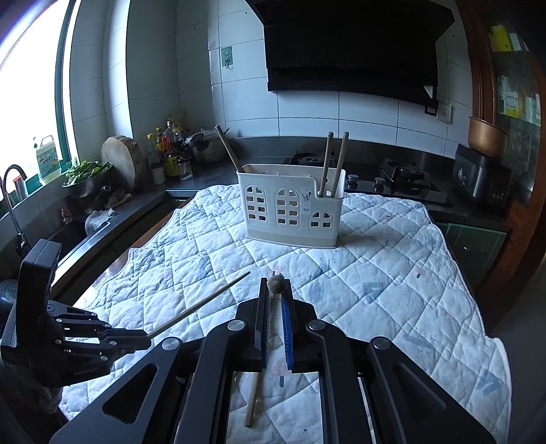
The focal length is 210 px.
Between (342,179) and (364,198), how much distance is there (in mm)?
264

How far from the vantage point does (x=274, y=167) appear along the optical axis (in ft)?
1.320

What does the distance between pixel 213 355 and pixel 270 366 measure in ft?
0.652

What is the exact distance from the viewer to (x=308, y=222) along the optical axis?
1.250 ft

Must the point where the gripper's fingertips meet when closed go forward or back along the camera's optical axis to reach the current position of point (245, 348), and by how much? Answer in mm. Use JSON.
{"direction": "back", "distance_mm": 62}

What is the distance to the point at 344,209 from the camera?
52.9 centimetres

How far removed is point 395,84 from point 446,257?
890 millimetres

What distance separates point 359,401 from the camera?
0.038 metres

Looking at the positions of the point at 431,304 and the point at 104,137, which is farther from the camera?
the point at 104,137

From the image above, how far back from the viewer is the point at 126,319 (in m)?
0.263

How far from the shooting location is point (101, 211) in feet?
2.279

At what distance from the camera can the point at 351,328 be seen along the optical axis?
0.822 ft

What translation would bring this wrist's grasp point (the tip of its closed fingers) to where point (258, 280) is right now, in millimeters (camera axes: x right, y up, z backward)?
(-23, -42, -210)

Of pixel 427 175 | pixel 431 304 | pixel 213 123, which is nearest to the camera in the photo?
pixel 431 304

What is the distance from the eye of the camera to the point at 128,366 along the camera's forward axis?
0.641ft

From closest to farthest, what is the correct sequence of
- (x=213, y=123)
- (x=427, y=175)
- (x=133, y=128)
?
(x=427, y=175), (x=133, y=128), (x=213, y=123)

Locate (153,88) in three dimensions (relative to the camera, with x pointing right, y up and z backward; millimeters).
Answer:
(-677, 822, -848)

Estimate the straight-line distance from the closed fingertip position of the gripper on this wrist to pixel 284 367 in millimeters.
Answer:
150

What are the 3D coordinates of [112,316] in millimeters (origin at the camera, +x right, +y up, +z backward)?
(-278, -145, -266)

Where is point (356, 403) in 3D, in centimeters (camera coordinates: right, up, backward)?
(2.2, -4.5, -3.8)

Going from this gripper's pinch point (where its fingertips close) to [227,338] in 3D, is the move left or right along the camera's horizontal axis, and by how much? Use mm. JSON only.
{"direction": "left", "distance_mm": 17}

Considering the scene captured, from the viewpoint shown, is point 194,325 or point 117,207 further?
point 117,207

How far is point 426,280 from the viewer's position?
29.8 centimetres

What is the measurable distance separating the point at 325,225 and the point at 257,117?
95.3 centimetres

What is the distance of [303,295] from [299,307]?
229 mm

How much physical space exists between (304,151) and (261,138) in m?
0.250

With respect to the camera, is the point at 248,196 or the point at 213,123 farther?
the point at 213,123
